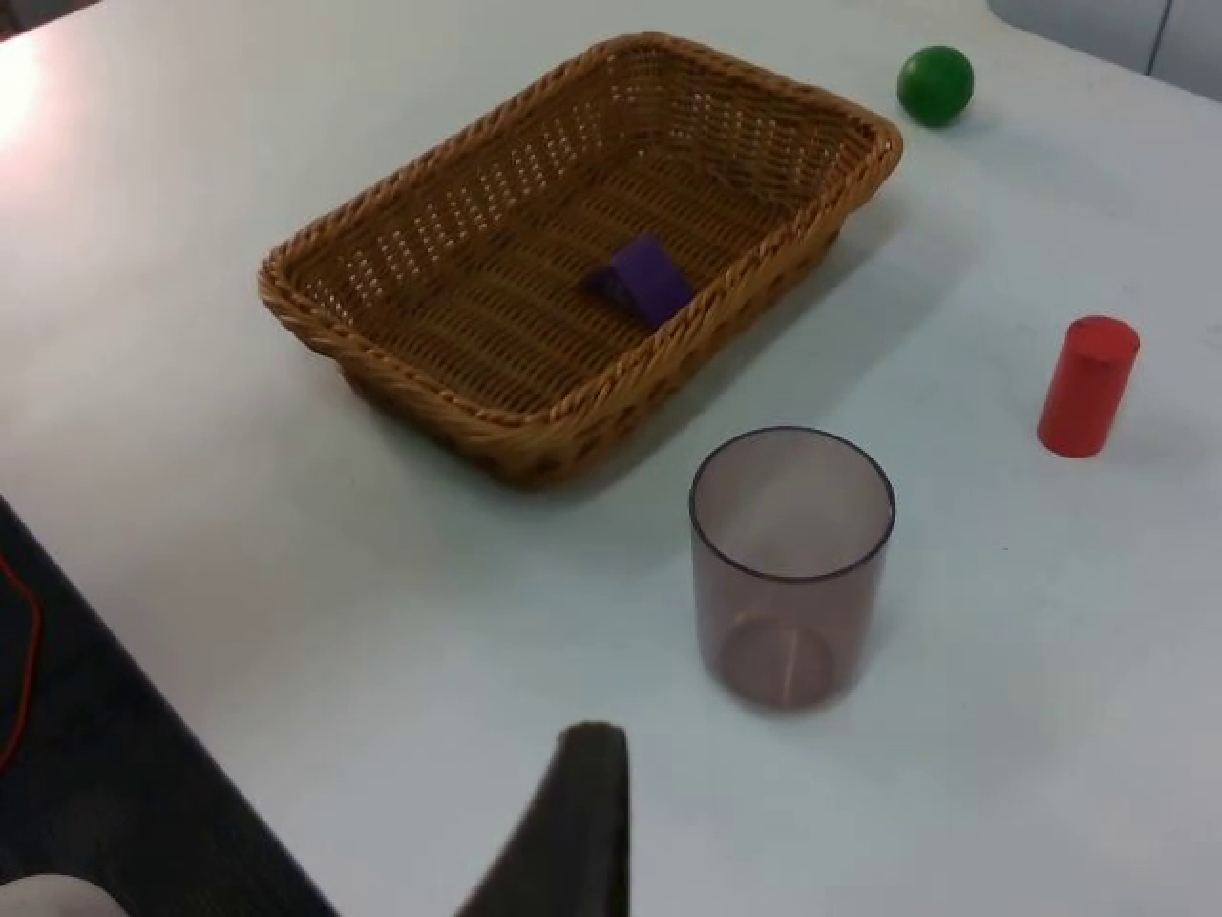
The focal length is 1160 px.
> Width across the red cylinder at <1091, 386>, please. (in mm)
about 30 mm
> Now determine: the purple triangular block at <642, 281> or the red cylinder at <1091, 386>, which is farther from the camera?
the purple triangular block
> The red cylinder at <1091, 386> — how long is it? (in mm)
about 64 mm
